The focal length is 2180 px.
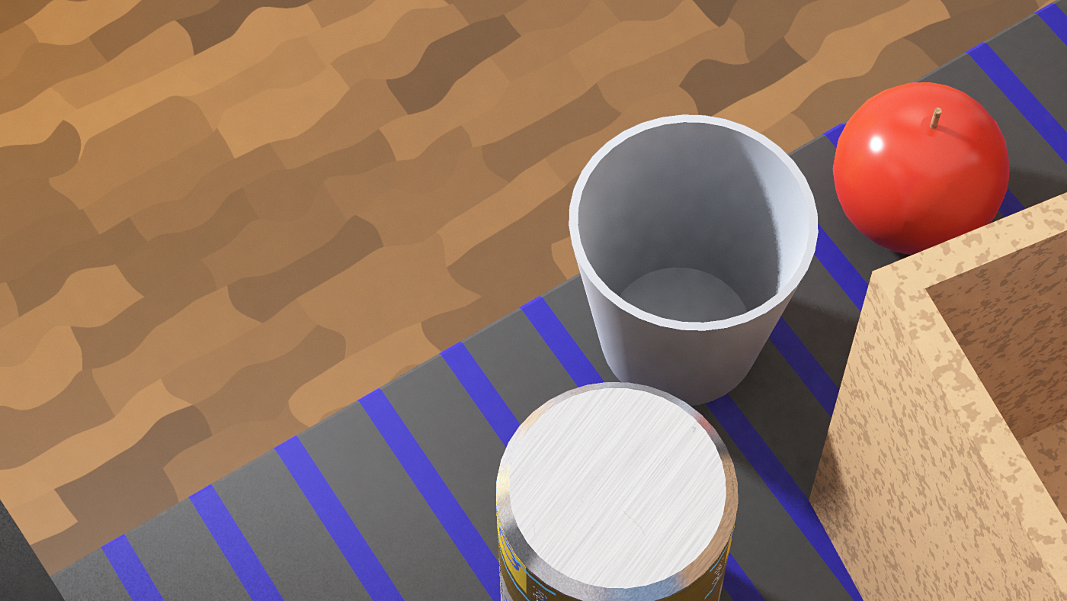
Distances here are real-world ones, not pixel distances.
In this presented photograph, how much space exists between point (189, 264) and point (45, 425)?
0.599ft

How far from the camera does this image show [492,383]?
80.0 centimetres

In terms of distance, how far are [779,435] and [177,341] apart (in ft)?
3.532

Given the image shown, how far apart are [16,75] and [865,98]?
2.450ft

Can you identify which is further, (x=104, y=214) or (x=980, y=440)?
(x=104, y=214)

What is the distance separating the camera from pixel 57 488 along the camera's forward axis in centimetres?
173.4

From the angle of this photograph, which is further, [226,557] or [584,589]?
[226,557]

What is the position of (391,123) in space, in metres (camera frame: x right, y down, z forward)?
(-0.124, -0.154, 1.894)

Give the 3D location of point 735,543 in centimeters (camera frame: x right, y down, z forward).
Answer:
(7.2, 8.6, 77.0)

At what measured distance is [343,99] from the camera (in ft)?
6.254

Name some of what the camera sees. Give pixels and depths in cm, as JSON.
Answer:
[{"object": "cup", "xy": [690, 250], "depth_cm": 80.9}]

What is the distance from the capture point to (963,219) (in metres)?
0.785

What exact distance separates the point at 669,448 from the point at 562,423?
3.4 centimetres

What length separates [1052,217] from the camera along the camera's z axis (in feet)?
2.085

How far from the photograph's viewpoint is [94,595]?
0.762 meters

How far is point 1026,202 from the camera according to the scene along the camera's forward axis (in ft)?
2.740

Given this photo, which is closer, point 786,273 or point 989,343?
point 989,343

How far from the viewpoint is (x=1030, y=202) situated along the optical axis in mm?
835
